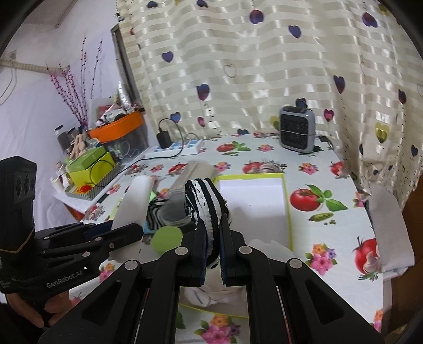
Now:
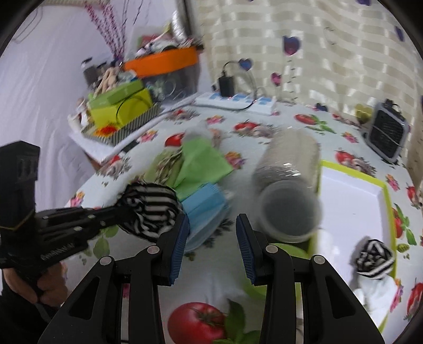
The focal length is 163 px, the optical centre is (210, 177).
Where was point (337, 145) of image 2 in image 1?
[248, 159]
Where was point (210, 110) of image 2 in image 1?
[155, 161]
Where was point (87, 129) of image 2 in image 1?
[69, 189]
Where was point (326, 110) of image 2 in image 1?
[248, 132]
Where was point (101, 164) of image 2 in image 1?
[84, 213]
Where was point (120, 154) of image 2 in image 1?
[97, 204]
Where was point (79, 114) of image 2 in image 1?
[60, 176]
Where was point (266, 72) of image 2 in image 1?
[192, 119]
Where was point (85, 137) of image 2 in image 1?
[69, 195]
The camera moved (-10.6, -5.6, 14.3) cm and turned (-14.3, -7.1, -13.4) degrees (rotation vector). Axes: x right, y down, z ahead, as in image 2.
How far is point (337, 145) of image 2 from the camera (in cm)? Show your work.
Same point in image 1: (248, 159)
Lens distortion: too large to triangulate
Depth ≈ 29.1 cm
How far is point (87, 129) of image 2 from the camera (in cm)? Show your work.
Same point in image 1: (69, 189)
Lens distortion: too large to triangulate
Depth ≈ 55.2 cm
